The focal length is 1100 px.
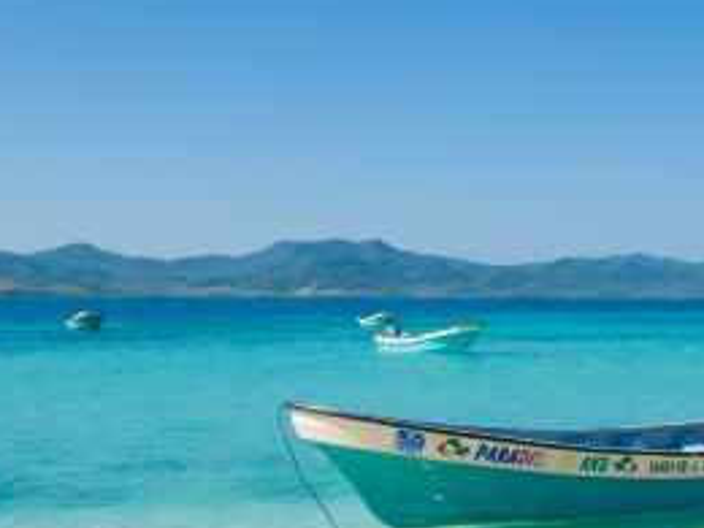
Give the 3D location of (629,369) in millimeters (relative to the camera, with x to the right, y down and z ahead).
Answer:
(11246, 4291, 43247)

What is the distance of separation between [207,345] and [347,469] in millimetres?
50868

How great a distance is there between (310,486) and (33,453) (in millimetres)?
7167

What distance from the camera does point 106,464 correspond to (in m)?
19.6

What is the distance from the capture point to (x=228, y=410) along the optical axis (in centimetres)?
2821

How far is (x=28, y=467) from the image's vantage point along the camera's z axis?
64.2 feet

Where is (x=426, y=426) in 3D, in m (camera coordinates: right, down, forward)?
(0.84, 1.82, 12.12)

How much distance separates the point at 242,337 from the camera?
2879 inches

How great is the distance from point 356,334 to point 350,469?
215 feet

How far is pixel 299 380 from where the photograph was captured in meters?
38.0

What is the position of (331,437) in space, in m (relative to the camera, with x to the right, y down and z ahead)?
(-0.21, 1.92, 12.03)

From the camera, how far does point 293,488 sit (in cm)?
1680

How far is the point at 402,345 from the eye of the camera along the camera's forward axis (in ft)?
168

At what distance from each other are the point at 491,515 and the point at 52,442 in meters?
12.7

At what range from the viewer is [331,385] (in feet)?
122

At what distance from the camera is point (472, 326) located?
162 ft
